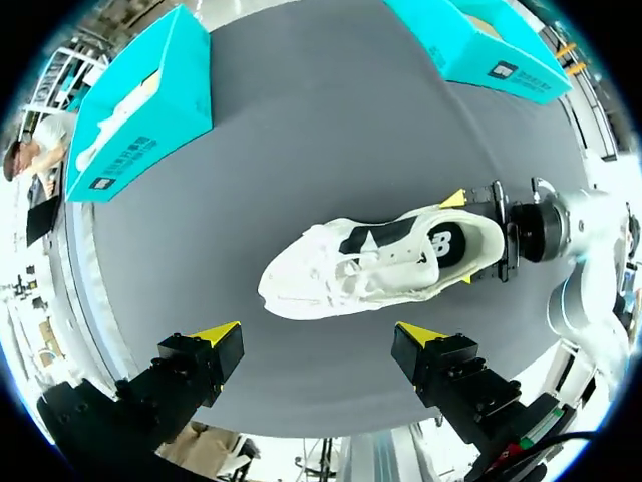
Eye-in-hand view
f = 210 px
> Is the shoe at column 382, row 264 or the point at column 159, row 287 the nearer one?
In the comparison between the shoe at column 382, row 264 and the point at column 159, row 287, the closer to the camera is the shoe at column 382, row 264.
> Given 20 cm, is the point at column 296, row 215 nearer the camera than that?
no
> camera to the point at column 379, row 109 distance pls
From the viewpoint of this photo, the point at column 379, row 109 is 25.1 cm away.
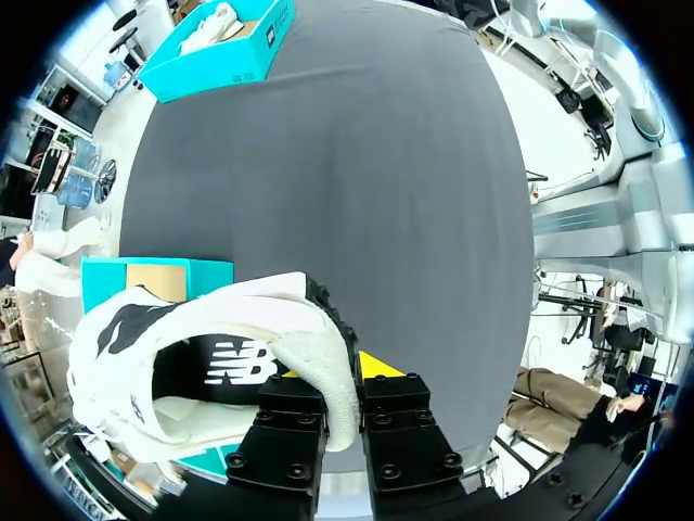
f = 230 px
> Is the shoe at column 205, row 325 or the point at column 262, row 161 the nearer one?
In the comparison between the shoe at column 205, row 325 and the point at column 262, row 161, the closer to the camera is the shoe at column 205, row 325.
> Given 20 cm, is the point at column 495, row 268 nearer the camera than that?
no
> camera to the point at column 232, row 220 distance pls
From the viewpoint of this photo, the point at column 232, row 220 is 35.8 cm away.
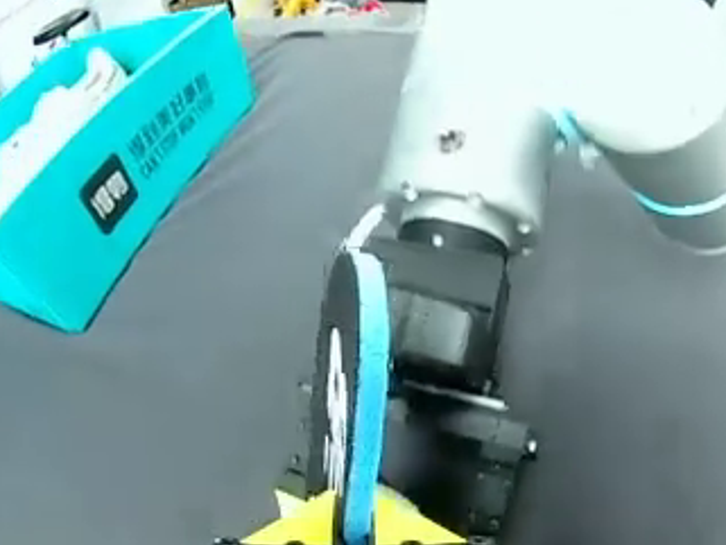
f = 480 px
> Is the point at column 184, row 184 or the point at column 252, row 446 the nearer one?
In the comparison between the point at column 184, row 184 and the point at column 252, row 446, the closer to the camera is the point at column 252, row 446.
> Given 30 cm, is the point at column 123, row 163 nearer the camera than that?
no
> camera to the point at column 720, row 44 distance pls
From the viewpoint of this photo, the point at column 720, row 44 is 15.9 cm away.
